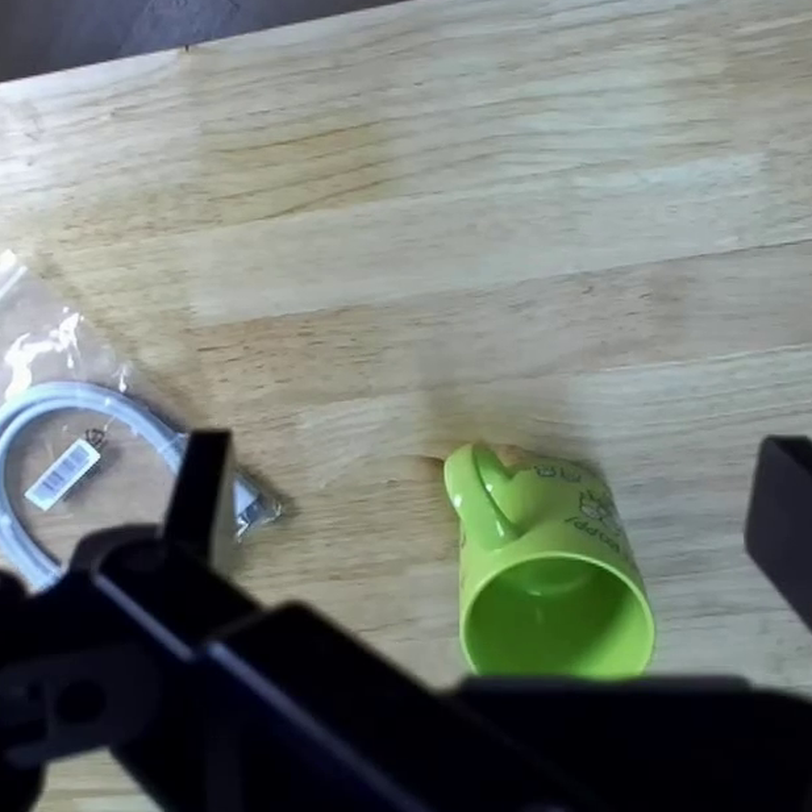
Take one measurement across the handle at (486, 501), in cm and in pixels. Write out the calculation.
Actual size ≈ 4.9 cm
Edges: (462, 446), (506, 544)
Apparent size = sqrt((506 - 462)^2 + (544 - 446)^2) = 107 px
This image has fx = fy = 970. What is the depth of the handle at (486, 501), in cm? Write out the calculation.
Distance = focal length * actual size / apparent size = 970 * 4.9 / 107 = 44.4 cm
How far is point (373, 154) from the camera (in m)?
0.462
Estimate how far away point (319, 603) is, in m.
0.555
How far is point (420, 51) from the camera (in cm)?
44.4
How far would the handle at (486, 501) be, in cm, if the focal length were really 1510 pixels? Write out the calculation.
Distance = focal length * actual size / apparent size = 1510 * 4.9 / 107 = 69.1 cm
